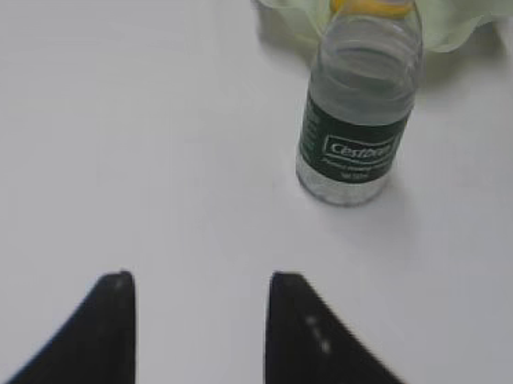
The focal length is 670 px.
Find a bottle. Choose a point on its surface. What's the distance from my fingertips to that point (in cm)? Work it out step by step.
Where the fingertips would meet: at (199, 340), depth ≈ 12.0 cm
Bottle: at (369, 62), depth ≈ 35.5 cm
Forward = object depth − fingertip depth = 35.5 − 12.0 = 23.5 cm
Right of the fingertips ≈ 9.4 cm
Down from the fingertips ≈ -7.6 cm
Total distance = √(forward² + right² + down²) = √(23.5² + 9.4² + (-7.6)²) = 26.4 cm
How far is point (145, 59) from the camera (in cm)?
53.0
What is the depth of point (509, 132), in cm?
48.1
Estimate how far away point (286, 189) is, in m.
0.443
